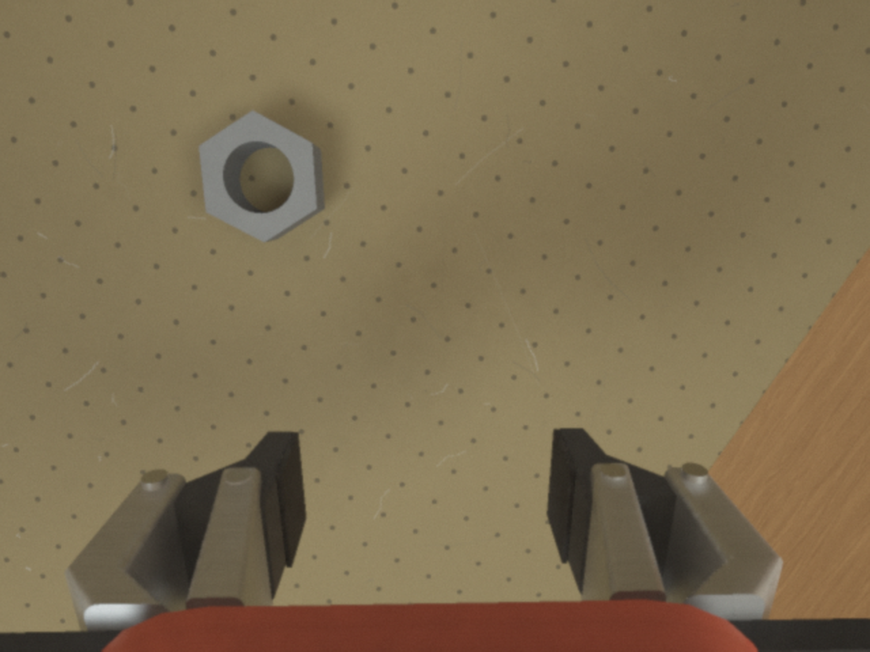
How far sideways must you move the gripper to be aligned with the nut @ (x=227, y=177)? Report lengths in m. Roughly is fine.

left by 0.06 meters

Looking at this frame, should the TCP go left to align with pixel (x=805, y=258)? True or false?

false

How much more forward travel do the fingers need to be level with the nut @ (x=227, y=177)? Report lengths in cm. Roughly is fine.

around 7 centimeters

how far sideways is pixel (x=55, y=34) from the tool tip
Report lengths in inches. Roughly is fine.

left by 4 inches

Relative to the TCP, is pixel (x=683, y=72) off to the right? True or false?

true

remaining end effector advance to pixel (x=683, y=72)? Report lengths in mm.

around 86 millimeters

